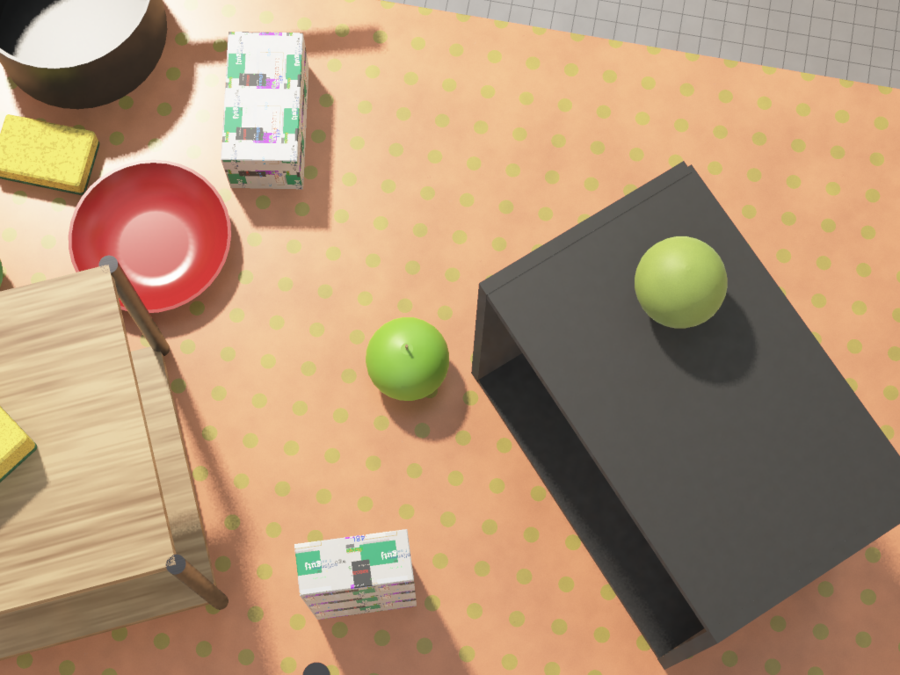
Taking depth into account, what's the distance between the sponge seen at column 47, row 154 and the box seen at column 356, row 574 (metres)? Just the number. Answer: 0.53
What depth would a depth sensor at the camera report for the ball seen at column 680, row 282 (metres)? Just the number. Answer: 1.11
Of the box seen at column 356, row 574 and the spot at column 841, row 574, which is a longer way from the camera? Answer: spot at column 841, row 574
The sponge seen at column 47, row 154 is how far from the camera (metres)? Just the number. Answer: 1.46
